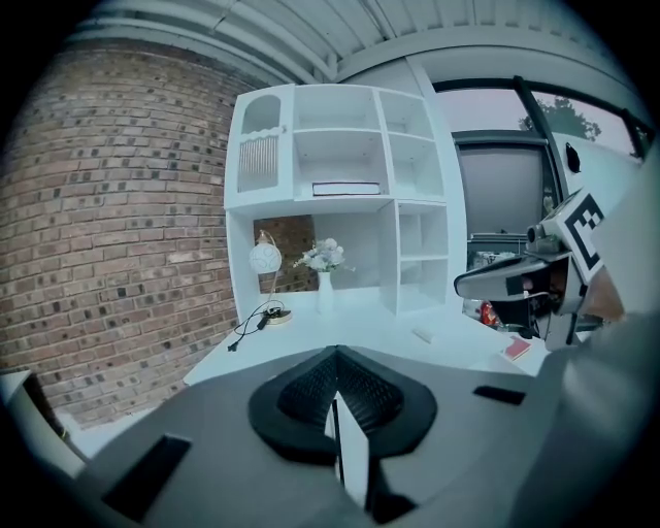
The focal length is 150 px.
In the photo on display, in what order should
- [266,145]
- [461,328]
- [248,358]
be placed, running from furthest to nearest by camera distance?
[266,145]
[461,328]
[248,358]

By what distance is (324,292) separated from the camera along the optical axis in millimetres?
711

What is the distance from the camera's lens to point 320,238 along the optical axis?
1.340m

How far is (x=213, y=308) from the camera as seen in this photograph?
2.333ft

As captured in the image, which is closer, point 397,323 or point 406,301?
point 397,323

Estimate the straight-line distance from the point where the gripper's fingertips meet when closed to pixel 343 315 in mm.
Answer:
619

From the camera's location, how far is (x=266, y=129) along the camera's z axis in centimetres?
50.3

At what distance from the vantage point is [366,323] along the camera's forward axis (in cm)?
60.5

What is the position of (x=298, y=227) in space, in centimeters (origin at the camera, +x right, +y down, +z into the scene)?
(-27.4, -31.3, 119.2)

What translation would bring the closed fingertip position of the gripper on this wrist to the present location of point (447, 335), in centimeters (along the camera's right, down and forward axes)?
(38.1, 18.3, 32.9)

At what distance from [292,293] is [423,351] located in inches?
26.52

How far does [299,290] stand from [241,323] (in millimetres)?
628

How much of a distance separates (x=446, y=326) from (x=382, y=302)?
14.06 inches

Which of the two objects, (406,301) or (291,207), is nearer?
(291,207)

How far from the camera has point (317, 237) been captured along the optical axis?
4.426ft

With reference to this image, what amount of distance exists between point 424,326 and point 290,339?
501mm

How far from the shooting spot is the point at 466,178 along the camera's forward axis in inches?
34.40

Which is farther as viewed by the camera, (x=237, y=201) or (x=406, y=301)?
(x=406, y=301)

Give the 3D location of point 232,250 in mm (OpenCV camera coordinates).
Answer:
(-421, -71, 584)

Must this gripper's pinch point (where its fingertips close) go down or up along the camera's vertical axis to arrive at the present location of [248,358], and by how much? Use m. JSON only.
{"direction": "down", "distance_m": 0.227}

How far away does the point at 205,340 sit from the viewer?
65.8cm

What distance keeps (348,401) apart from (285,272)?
1086 millimetres

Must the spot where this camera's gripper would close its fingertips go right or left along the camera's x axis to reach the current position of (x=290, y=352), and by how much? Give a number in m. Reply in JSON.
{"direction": "left", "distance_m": 0.142}

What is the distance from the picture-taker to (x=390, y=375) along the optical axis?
6.5 centimetres

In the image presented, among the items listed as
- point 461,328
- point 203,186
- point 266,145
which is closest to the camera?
point 461,328

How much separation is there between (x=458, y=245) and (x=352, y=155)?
77.8cm

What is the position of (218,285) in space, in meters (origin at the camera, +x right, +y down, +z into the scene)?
(-0.629, 0.100, 0.736)
